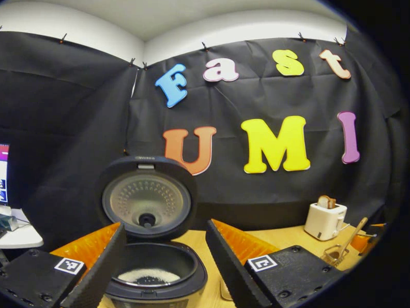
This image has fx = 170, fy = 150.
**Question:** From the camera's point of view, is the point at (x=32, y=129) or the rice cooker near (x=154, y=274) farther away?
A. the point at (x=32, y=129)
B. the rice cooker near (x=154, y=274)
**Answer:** A.

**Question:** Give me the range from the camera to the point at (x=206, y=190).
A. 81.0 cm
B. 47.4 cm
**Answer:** A.

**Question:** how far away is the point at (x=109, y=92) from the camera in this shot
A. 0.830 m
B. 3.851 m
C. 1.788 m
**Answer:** A.

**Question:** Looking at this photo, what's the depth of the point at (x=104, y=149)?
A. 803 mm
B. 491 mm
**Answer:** A.

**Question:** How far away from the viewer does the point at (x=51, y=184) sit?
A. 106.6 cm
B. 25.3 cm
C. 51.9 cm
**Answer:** C.

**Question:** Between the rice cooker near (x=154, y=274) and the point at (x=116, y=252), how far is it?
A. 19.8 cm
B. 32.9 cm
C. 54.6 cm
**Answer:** B.

